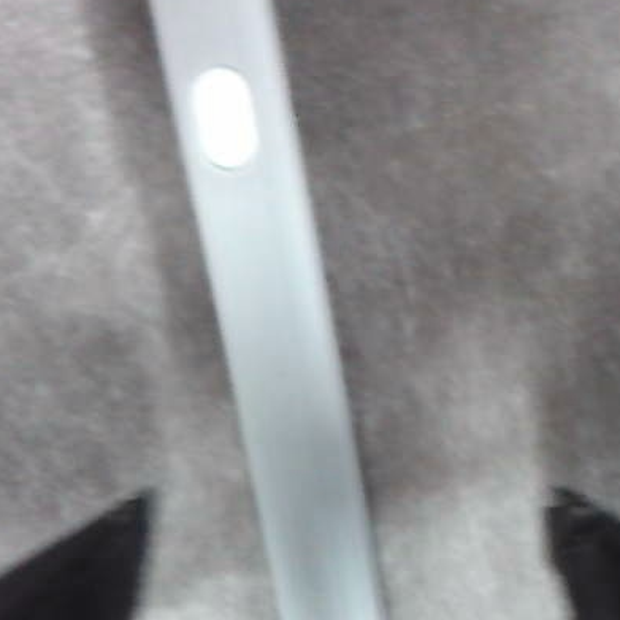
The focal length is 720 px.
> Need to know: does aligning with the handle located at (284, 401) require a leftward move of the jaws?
Yes.
